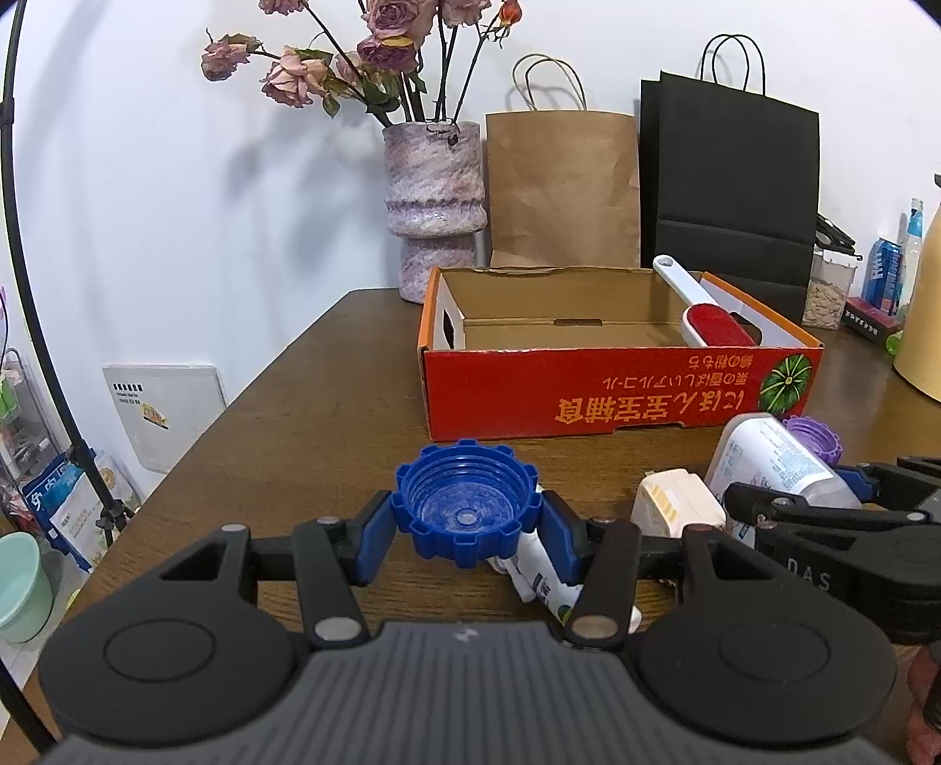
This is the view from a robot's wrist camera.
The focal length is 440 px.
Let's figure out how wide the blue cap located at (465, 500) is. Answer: 2in.
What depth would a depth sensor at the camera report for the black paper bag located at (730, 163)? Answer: 17in.
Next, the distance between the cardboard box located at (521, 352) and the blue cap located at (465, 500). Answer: 5in.
